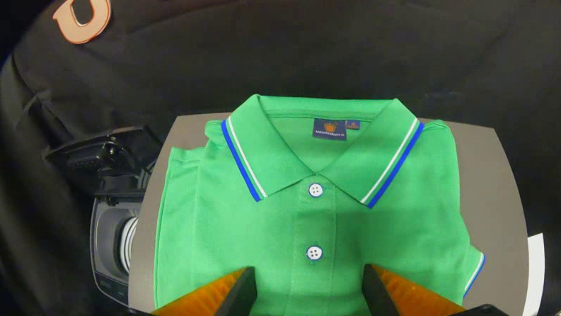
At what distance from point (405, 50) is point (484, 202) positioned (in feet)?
1.57

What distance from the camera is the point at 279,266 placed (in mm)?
149

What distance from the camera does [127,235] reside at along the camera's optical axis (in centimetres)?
55.0

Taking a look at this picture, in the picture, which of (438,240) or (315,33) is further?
(315,33)

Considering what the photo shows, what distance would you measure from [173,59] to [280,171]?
554 millimetres

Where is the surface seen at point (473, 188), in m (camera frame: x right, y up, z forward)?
(0.209, -0.032, 0.187)

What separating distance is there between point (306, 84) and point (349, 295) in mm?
594

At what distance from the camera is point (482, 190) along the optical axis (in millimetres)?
184

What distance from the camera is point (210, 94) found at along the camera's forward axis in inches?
26.28

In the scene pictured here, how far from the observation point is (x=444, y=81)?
0.53 metres

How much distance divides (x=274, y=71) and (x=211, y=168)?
46.2 cm

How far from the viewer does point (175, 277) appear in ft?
0.51

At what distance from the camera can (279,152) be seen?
20.0 cm

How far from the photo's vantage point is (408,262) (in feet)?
0.46

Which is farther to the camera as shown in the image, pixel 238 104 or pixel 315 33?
pixel 238 104

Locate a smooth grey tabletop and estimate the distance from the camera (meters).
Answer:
(492,200), 0.176 meters

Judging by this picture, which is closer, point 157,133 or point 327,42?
point 327,42

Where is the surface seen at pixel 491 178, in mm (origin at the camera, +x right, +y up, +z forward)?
(246, -20, 189)
